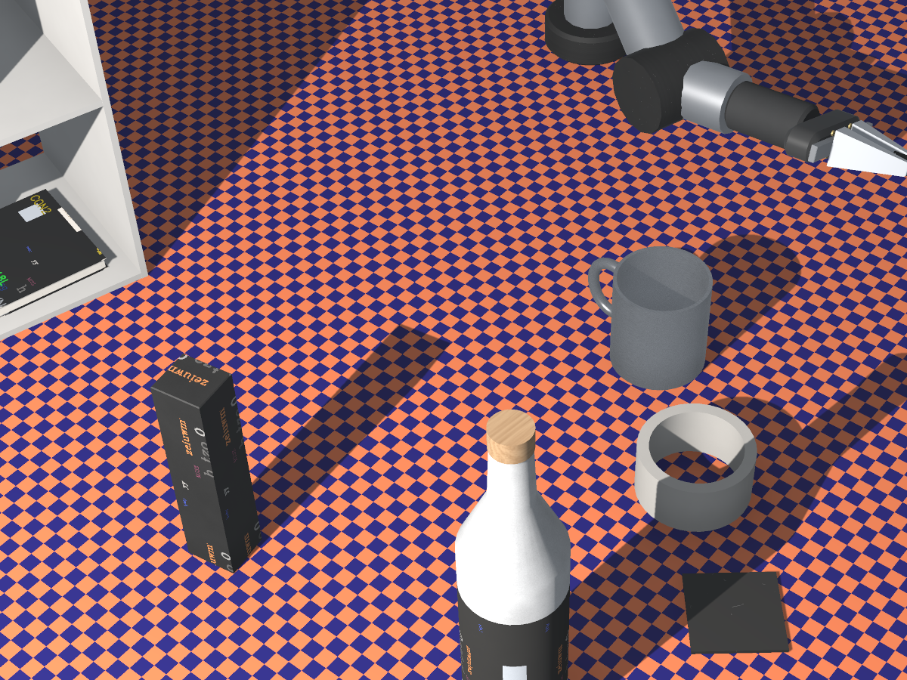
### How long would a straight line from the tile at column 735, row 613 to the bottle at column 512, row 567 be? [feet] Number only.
0.9

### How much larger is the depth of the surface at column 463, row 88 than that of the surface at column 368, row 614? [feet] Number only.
1.6

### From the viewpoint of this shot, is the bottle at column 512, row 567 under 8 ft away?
yes

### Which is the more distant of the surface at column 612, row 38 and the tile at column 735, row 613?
surface at column 612, row 38

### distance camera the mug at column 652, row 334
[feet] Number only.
4.6

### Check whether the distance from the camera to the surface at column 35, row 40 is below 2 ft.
no

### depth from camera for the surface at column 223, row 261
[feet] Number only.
5.2

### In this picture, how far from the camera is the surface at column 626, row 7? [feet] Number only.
5.2

